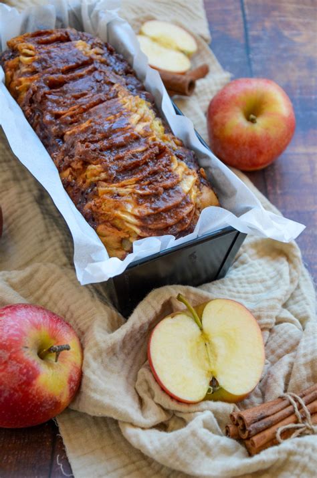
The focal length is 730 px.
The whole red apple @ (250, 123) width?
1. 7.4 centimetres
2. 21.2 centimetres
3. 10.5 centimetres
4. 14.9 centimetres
1

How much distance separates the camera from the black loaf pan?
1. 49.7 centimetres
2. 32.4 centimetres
1

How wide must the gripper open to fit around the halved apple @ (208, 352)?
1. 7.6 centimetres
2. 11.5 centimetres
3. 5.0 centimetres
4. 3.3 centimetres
1

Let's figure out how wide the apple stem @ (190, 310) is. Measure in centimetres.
0.3 centimetres

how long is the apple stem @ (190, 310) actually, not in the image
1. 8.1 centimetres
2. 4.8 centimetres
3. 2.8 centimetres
3

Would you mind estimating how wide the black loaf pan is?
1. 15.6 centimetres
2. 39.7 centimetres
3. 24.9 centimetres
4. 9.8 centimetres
4

